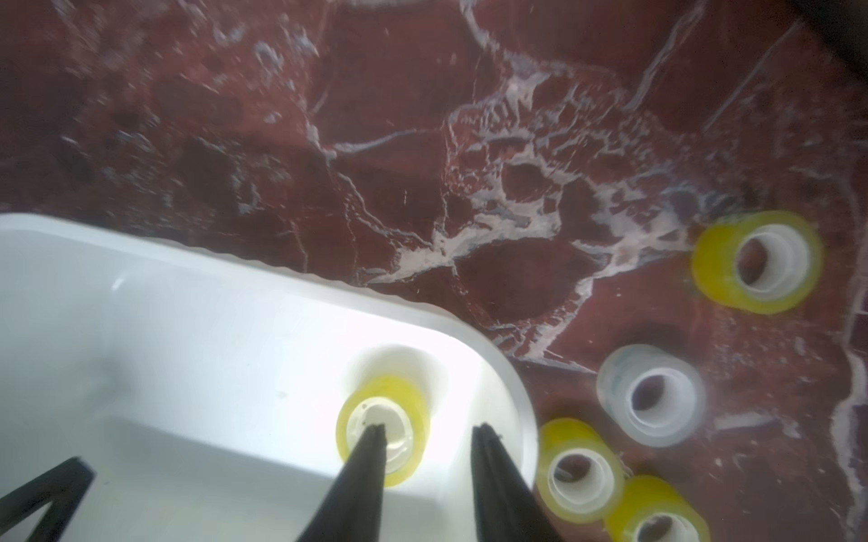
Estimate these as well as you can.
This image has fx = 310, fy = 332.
Give the distance from the end effector fingertips to the loose rolls near column 651, row 394. (in metres) 0.155 m
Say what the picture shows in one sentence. The picture shows a gripper's view of a white container and several small rolls of what looks like tape on a reddish marbled surface.
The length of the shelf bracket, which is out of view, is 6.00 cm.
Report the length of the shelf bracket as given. The shelf bracket is 6.00 cm long.
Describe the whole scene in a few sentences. A white container sits on a dark red, marble-patterned surface with pale veins, and a yellow roll lies inside it. Four more rolls, three yellow and one clear or whitish, are on the surface to the right of the container. Dark gripper fingers reach in from the bottom edge of the view.
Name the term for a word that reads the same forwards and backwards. A palindrome
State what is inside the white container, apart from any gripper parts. A yellow roll with a white core is inside the white container.
